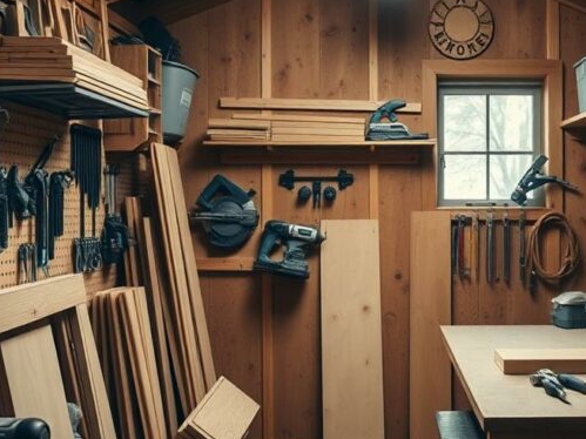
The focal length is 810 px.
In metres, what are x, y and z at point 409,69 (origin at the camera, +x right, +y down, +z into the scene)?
(0.72, -0.93, 4.94)

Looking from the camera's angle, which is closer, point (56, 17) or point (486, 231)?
point (56, 17)

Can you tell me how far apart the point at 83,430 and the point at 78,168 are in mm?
1166

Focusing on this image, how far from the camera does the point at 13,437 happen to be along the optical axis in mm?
1849

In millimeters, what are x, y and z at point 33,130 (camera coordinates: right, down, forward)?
(-1010, -348, 3310)

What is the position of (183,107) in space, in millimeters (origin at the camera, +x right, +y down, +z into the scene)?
(-609, -635, 4674)

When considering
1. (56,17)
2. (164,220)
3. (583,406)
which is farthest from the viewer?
(164,220)

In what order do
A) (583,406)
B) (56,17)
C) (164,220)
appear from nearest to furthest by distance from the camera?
(583,406) < (56,17) < (164,220)

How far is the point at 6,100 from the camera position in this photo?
122 inches

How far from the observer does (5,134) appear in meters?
3.09

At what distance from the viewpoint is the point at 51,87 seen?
291 cm

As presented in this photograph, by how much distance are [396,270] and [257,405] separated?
3.91 feet

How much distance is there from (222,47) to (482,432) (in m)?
2.83

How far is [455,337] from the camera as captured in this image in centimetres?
403

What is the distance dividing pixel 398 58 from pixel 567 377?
2632 mm

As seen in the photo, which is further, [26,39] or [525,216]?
[525,216]

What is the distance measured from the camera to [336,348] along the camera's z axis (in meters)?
4.92

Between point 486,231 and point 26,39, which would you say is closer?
point 26,39

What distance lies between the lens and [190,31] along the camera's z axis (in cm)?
504

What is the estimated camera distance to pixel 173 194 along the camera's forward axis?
181 inches

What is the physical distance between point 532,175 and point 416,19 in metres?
1.20

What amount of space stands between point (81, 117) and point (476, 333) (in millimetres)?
2193

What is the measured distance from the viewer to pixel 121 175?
445 cm
